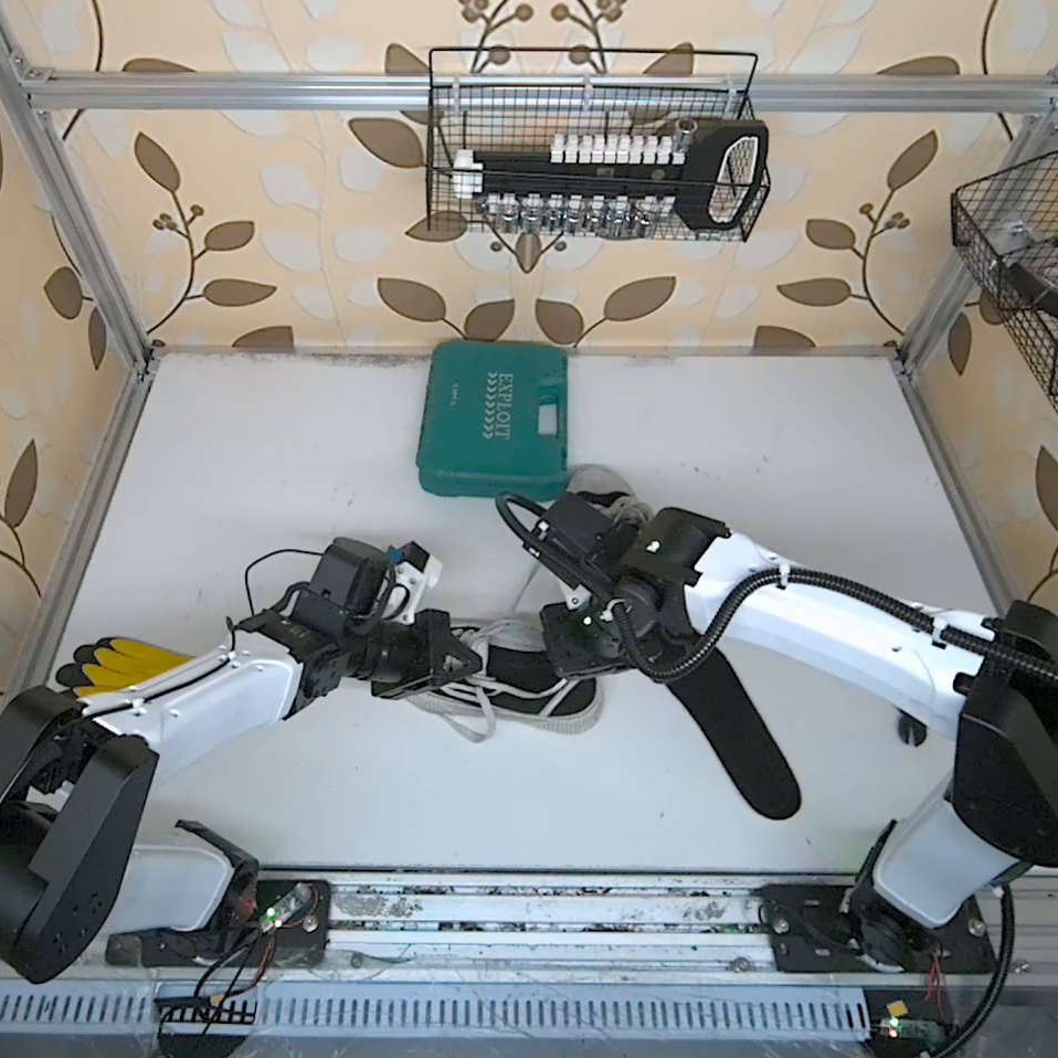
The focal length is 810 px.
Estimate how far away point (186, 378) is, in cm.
121.7
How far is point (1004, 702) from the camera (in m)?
0.435
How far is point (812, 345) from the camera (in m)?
1.257
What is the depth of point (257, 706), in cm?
59.4
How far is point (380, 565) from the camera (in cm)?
72.6
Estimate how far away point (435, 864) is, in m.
0.796
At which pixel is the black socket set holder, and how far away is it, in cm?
(711, 173), 84.9 cm
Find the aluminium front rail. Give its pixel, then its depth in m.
(113, 993), 0.724 m
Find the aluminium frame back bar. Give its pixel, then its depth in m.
(53, 88), 0.929 m
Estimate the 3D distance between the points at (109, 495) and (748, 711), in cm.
83.2
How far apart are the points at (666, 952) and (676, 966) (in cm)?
1.5
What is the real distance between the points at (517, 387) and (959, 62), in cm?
63.8
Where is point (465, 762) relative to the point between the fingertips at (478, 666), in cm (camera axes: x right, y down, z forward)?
-1.4, 10.6, 1.3
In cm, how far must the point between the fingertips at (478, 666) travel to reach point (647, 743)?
20.0
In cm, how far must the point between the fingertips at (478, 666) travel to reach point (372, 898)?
23.5
